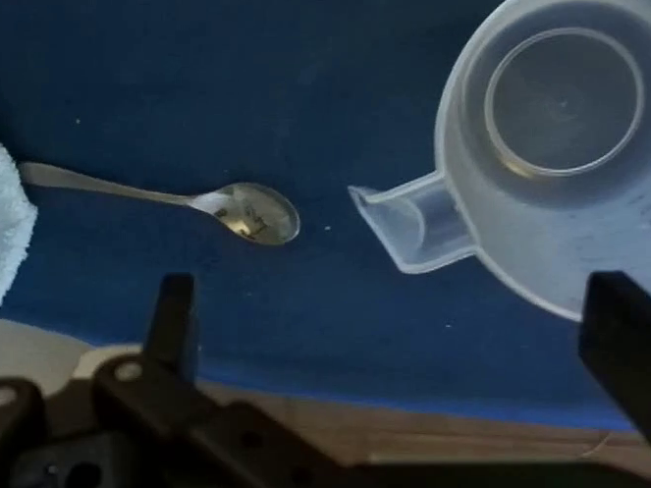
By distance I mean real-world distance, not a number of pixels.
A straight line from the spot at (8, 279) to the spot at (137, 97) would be 0.14 meters long.
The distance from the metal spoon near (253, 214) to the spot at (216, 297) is 0.06 meters.
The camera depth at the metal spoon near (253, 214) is 0.39 meters.
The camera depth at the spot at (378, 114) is 0.38 meters.
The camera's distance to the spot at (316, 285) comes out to 0.42 meters.
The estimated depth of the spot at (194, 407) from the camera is 0.10 meters.
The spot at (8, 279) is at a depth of 0.43 meters.
